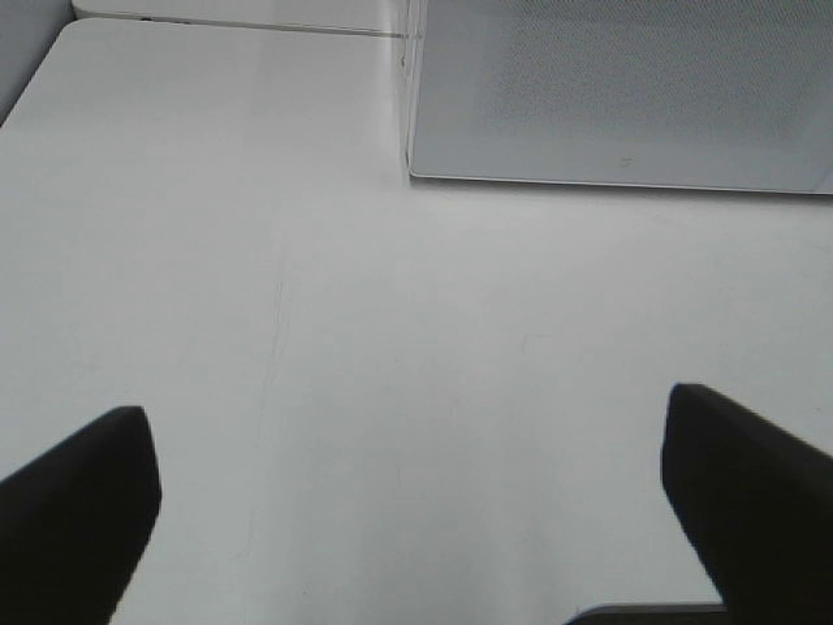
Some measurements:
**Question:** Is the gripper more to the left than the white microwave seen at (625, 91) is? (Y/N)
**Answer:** Y

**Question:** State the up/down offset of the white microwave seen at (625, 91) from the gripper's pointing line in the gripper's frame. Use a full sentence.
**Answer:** The TCP, moving up or down in the tool frame to center on the white microwave seen at (625, 91), needs to go 3.6 cm up.

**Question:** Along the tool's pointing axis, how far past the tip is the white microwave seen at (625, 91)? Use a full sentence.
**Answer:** Along the gripper's pointing direction, the white microwave seen at (625, 91) lies ahead of the fingertips by 39.5 cm.

